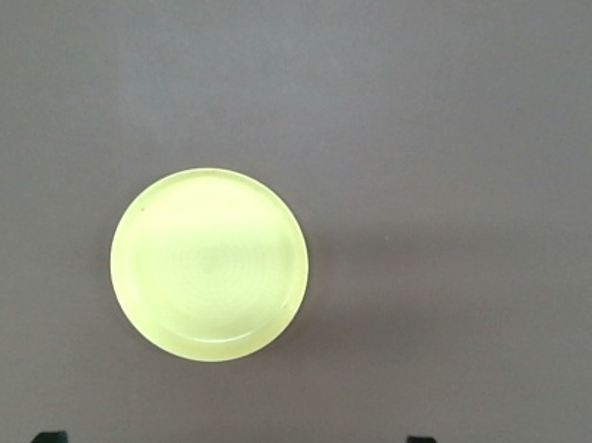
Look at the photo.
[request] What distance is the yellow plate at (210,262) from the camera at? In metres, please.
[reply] 0.549 metres
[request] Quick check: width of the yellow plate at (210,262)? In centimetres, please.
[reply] 18.9 centimetres
